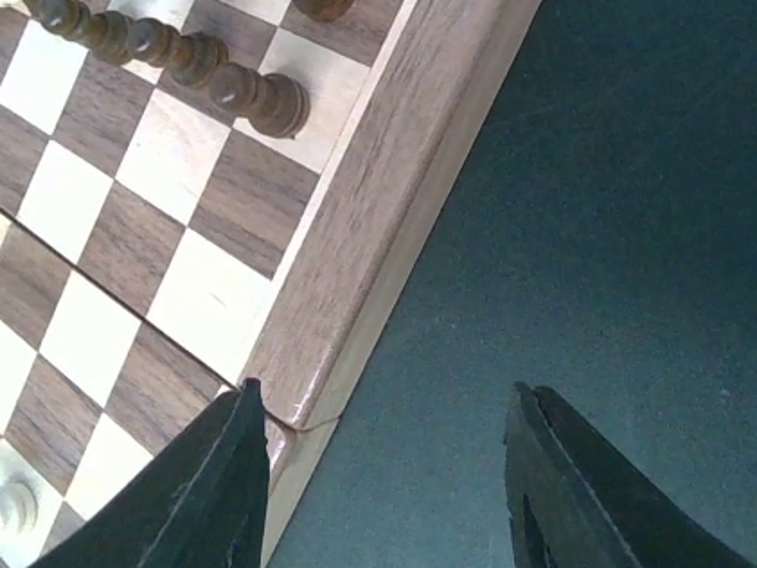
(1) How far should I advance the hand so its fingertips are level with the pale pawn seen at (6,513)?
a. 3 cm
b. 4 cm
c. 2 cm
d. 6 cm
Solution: d
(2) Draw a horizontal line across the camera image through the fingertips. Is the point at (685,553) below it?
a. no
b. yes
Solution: b
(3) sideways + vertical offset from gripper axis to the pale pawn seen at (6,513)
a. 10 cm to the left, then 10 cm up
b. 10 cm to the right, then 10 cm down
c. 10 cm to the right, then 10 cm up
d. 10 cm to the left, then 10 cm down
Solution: d
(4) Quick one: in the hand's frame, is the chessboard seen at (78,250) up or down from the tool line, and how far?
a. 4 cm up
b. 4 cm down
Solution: b
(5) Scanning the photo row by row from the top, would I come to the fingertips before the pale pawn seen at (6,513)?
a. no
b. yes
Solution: b
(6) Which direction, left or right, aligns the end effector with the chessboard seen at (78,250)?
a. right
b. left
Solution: b
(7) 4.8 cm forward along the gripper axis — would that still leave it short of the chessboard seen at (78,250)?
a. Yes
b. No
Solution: a
